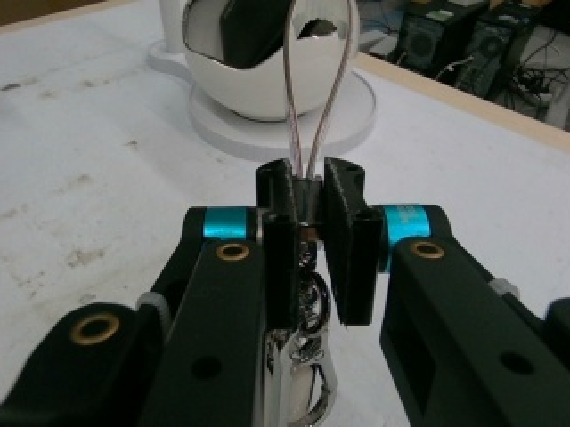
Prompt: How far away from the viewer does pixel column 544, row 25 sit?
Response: Looking through the camera, pixel column 544, row 25 is about 2334 millimeters away.

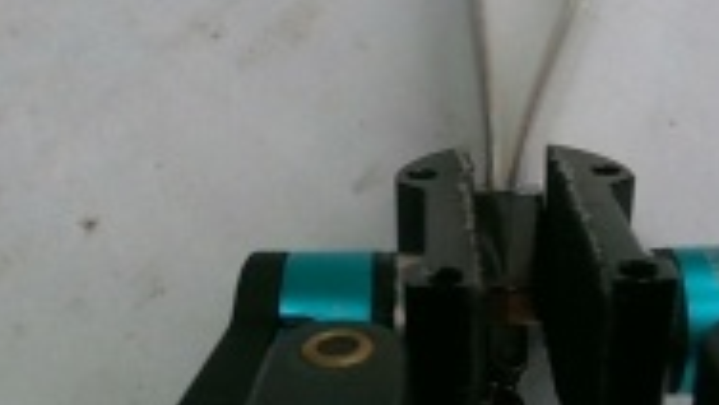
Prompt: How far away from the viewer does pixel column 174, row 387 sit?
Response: Looking through the camera, pixel column 174, row 387 is about 102 millimeters away.

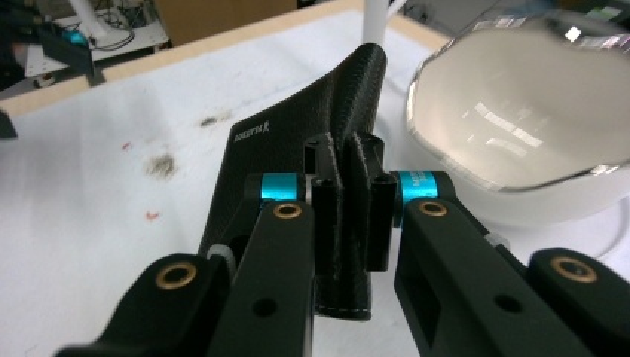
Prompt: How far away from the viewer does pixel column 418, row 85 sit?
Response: Looking through the camera, pixel column 418, row 85 is about 209 millimeters away.

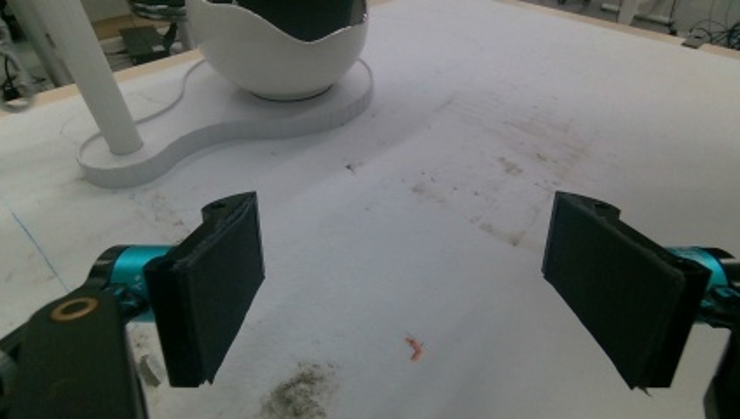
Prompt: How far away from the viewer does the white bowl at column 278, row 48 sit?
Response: Looking through the camera, the white bowl at column 278, row 48 is about 253 millimeters away.

